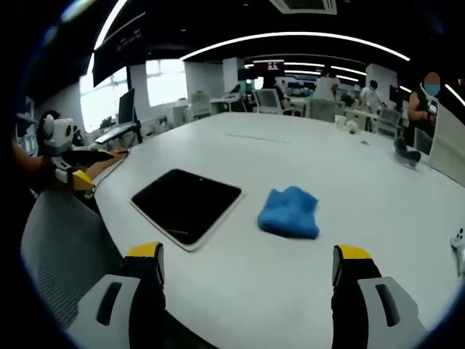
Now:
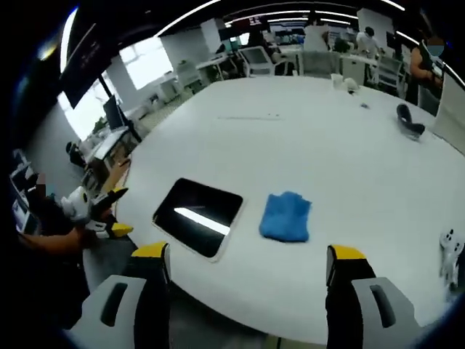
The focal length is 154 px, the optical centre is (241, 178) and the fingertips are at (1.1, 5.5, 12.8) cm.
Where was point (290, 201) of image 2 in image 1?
[296, 195]
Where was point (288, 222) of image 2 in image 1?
[294, 213]
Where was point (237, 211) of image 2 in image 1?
[232, 201]
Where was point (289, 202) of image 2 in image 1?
[295, 195]
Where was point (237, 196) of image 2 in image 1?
[235, 188]
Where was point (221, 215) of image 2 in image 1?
[213, 204]
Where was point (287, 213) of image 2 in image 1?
[292, 205]
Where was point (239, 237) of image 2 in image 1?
[231, 226]
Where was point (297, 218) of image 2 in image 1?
[304, 213]
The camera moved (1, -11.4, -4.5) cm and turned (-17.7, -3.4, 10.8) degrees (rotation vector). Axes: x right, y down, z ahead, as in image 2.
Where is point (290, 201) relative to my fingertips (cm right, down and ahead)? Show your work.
Same point in image 1: (296, 195)
Lens distortion: small
Without the rotation = (296, 195) rotated by (17.7, 3.4, -10.8) degrees = (306, 135)
Parallax in y = 135 - 201 = -66 px
Pixels from centre = 135 - 178 = -43 px
Depth = (focal length * move down - pixels from centre * move ahead) / parallax = (154 * (-11.4) - (-43) * (-4.5)) / (-66) = (-1755.6 - 193.5) / (-66) = -1949.1 / (-66) = 29.5 cm
Right of the camera ~ 9.9 cm
Down from the camera ~ 4.7 cm
Offset = (right, down, depth) - fingertips = (9.9, 4.7, 29.5) - (1.1, 5.5, 12.8) = (8.8, -0.8, 16.7) cm
Between the fingers? no
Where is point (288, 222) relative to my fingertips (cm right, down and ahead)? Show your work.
Same point in image 1: (294, 213)
Lens distortion: small
Without the rotation = (294, 213) rotated by (17.7, 3.4, -10.8) degrees = (305, 154)
Parallax in y = 154 - 222 = -68 px
Pixels from centre = 154 - 178 = -24 px
Depth = (focal length * move down - pixels from centre * move ahead) / parallax = (154 * (-11.4) - (-24) * (-4.5)) / (-68) = (-1755.6 - 108) / (-68) = -1863.6 / (-68) = 27.4 cm
Right of the camera ~ 9.0 cm
Down from the camera ~ 8.4 cm
Offset = (right, down, depth) - fingertips = (9.0, 8.4, 27.4) - (1.1, 5.5, 12.8) = (7.9, 2.9, 14.6) cm
Between the fingers? no
